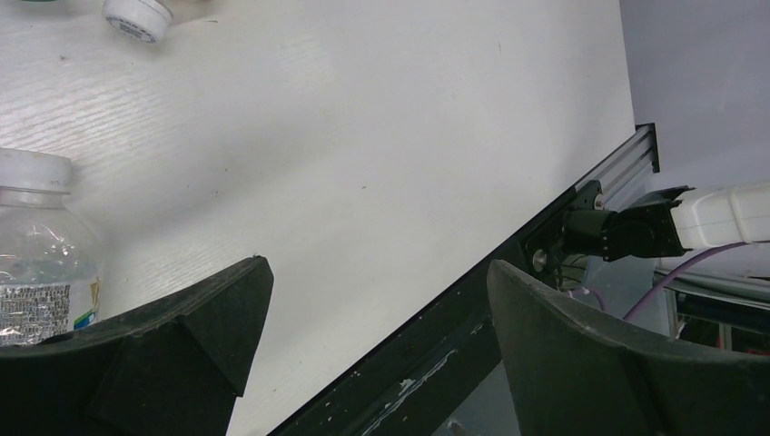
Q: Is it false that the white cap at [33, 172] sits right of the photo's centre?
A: yes
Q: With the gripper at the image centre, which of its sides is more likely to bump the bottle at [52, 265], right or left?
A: left
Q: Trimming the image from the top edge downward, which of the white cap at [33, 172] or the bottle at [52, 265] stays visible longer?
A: the bottle
